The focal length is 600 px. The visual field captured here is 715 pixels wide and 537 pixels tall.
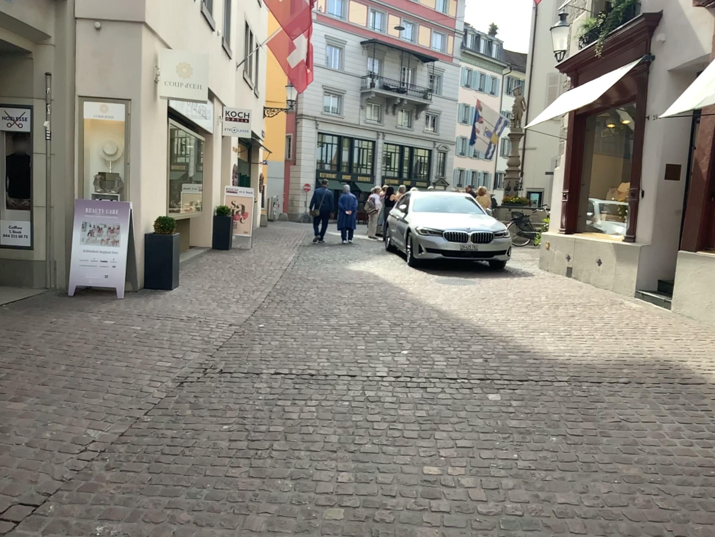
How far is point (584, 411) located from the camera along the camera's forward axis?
3.68m

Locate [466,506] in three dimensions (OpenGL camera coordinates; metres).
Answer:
(0.50, -1.03, -2.60)

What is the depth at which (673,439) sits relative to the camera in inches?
130

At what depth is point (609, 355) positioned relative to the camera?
499cm

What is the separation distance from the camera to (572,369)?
4559mm

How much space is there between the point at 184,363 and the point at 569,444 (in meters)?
2.85

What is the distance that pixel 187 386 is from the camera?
4.14 metres

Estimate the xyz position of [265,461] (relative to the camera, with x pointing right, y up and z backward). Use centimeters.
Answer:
(-43, -97, -302)

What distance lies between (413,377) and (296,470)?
160cm

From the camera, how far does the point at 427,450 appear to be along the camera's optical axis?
3143 millimetres

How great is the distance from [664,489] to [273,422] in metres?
2.05

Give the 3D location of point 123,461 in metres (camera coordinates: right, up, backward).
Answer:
(-1.15, -0.97, -3.01)

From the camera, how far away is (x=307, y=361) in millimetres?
4758

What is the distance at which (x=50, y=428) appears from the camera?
337 cm

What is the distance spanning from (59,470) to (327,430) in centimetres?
137

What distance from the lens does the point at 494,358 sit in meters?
4.85

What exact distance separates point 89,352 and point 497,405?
3.19 m
